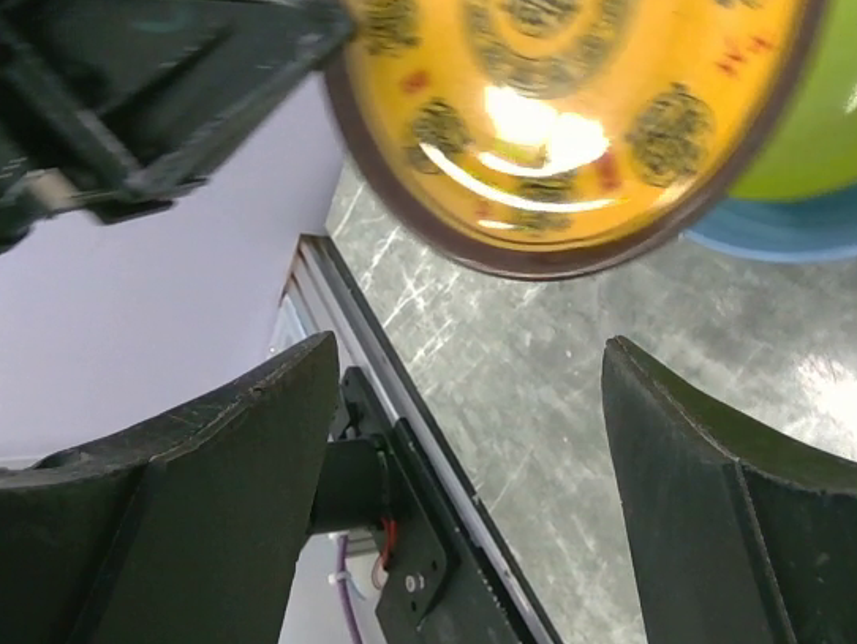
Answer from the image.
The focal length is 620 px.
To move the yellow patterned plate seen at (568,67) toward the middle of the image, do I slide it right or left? Left
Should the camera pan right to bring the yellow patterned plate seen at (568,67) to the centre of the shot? Yes
